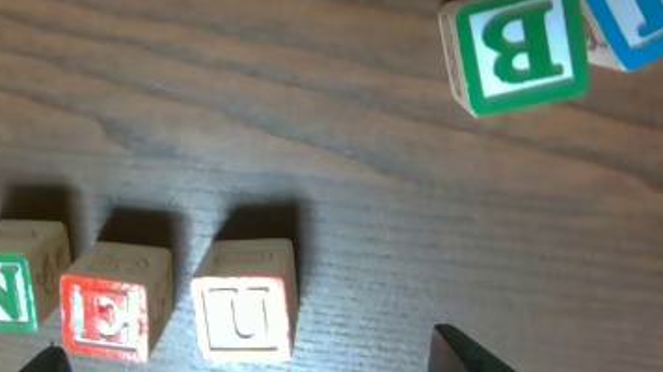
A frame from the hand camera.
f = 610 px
Depth to pixel 291,199, please. Measure in inches.
Answer:
8.2 inches.
Between pixel 529,34 and pixel 444,272, which is further from where the shot was taken?
Answer:
Pixel 444,272.
What's the spatial distance between pixel 175,266 and pixel 261,201, in inches?
Answer:
1.6 inches.
Please tell me the depth of pixel 261,201 as seen from the camera. Measure in inches.
Answer:
8.3 inches.
how far away is pixel 306,367 from pixel 529,34
Measure in inches.
Answer:
5.5 inches.
How far is pixel 306,367 from me, looking through this camera, in inches?
Answer:
9.0 inches.
Give the depth of pixel 431,138 relative to the camera. Measure in inches.
Answer:
8.0 inches.
